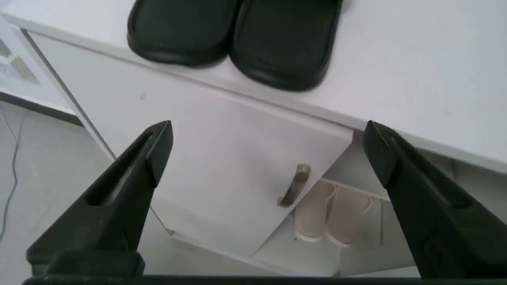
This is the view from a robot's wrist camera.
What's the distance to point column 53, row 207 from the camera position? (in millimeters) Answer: 798 mm.
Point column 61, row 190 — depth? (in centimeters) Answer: 82.7 cm.
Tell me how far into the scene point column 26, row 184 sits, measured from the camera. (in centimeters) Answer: 82.7 cm.
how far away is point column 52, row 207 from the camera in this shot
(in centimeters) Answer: 79.8 cm.
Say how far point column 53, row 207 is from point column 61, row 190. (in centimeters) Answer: 5.7 cm.
